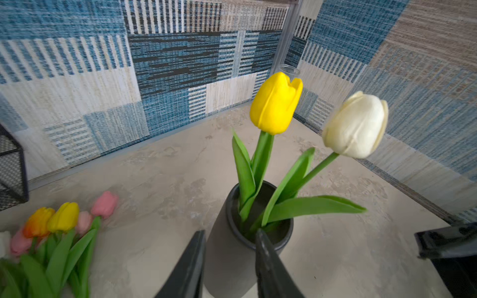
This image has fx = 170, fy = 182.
[request] Ranked by vertical place in the image, with rank 1 nearest the top edge, which of the yellow tulip at pixel column 275, row 101 or the pink tulip at pixel column 106, row 202 has the lower-numbered rank?
[reply] The yellow tulip.
[request] Sweeping the gripper from the image's left edge toward its right edge, which object does it meet first, the pink tulip at pixel column 106, row 202 or the yellow tulip at pixel column 275, row 101?
[reply] The pink tulip.
[request] From the camera's perspective, should a hand pushing the pink tulip at pixel column 106, row 202 sideways away from the gripper start on its right or left side?
[reply] Right.
